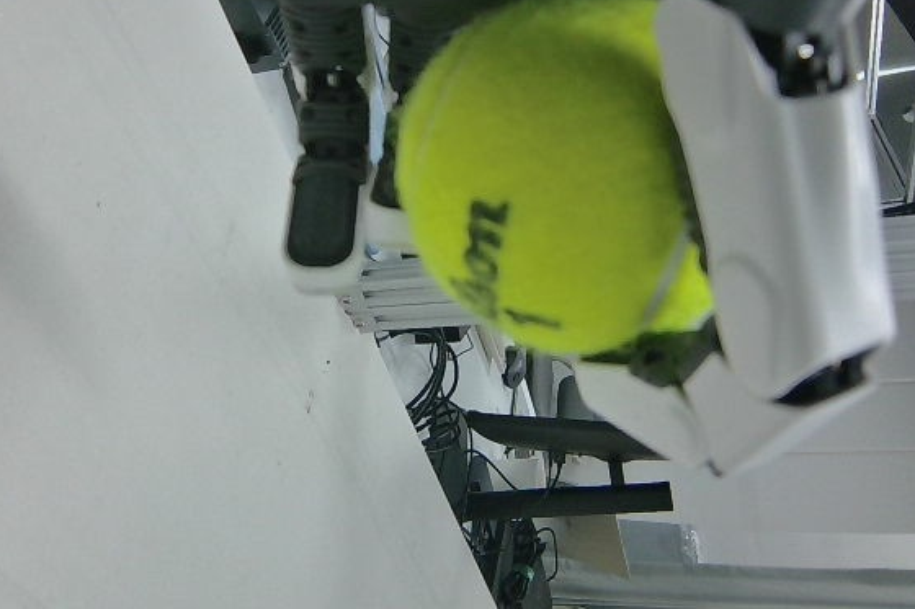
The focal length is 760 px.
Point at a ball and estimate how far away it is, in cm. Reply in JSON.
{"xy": [538, 164], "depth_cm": 10.4}
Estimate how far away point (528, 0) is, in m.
0.104
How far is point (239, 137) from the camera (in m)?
0.526
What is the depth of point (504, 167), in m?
0.106
